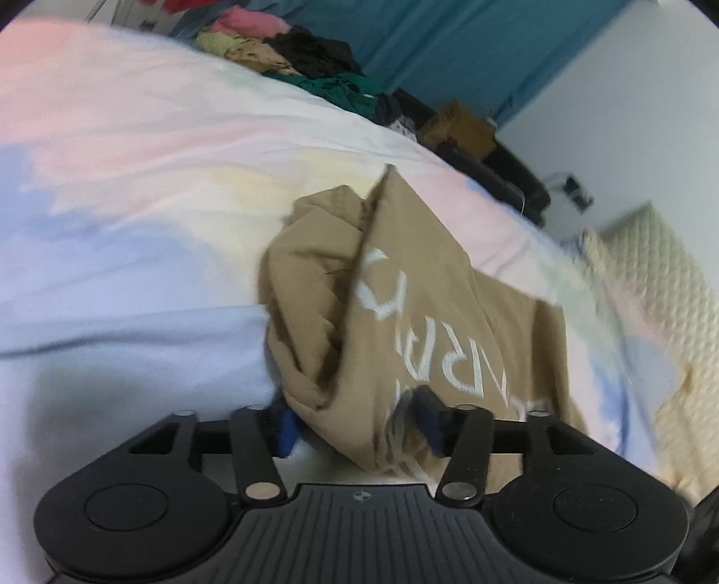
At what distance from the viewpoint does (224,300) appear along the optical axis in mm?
128

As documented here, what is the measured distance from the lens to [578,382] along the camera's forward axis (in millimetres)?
348

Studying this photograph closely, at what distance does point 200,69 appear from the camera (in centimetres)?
23.7

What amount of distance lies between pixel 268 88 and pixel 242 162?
0.576 feet

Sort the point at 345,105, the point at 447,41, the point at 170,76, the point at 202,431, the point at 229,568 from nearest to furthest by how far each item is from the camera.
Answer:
the point at 229,568 < the point at 202,431 < the point at 170,76 < the point at 345,105 < the point at 447,41

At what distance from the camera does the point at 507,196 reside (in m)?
1.087

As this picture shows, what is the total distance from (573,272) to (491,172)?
489 millimetres

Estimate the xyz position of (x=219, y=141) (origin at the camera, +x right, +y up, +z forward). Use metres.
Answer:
(-0.097, 0.115, 0.191)

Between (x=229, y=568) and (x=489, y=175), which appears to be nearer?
(x=229, y=568)

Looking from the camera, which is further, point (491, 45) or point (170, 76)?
point (491, 45)

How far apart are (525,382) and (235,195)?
23.7cm

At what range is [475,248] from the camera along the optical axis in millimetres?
367

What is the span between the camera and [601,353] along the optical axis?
1.636 ft

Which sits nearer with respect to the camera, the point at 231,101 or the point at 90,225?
the point at 90,225

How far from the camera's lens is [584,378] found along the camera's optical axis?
371mm

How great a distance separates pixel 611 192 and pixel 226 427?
5.379 feet

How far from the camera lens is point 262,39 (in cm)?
81.9

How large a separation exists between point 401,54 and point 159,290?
1.614m

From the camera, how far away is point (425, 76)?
1310mm

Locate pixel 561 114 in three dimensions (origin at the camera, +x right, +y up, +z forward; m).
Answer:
(1.050, 1.047, 1.331)

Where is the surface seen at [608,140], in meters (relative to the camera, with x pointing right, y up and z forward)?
(1.161, 0.810, 1.119)

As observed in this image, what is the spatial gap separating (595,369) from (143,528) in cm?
55.3

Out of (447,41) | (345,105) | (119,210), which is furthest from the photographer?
(447,41)
